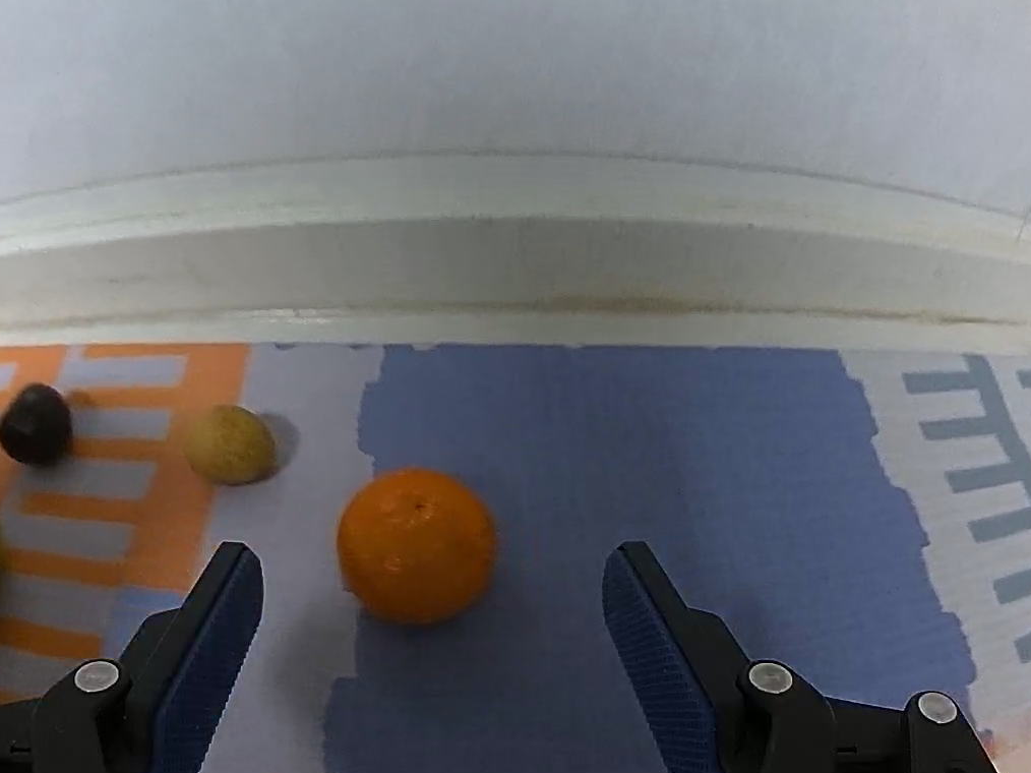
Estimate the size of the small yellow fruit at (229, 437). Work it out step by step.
Actual size ≈ 2.4 cm
Endpoints: (229, 405), (229, 484)
Apparent size = 484 − 405 = 79 px
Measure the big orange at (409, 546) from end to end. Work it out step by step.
Actual size ≈ 3.9 cm
Endpoints: (338, 546), (495, 546)
Apparent size = 495 − 338 = 157 px
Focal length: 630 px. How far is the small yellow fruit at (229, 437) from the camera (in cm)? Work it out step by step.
Distance from the camera = focal length × actual size / apparent size = 630 × 2.4 / 79 = 19.1 cm
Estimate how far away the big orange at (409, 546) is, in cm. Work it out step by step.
Distance from the camera = focal length × actual size / apparent size = 630 × 3.9 / 157 = 15.6 cm
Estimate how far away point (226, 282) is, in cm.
24.6
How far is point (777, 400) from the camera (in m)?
0.21
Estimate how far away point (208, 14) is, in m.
0.18
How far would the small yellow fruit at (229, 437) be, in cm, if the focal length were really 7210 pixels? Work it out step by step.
Distance from the camera = focal length × actual size / apparent size = 7210 × 2.4 / 79 = 219.0 cm
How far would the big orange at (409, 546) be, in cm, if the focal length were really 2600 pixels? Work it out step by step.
Distance from the camera = focal length × actual size / apparent size = 2600 × 3.9 / 157 = 64.6 cm
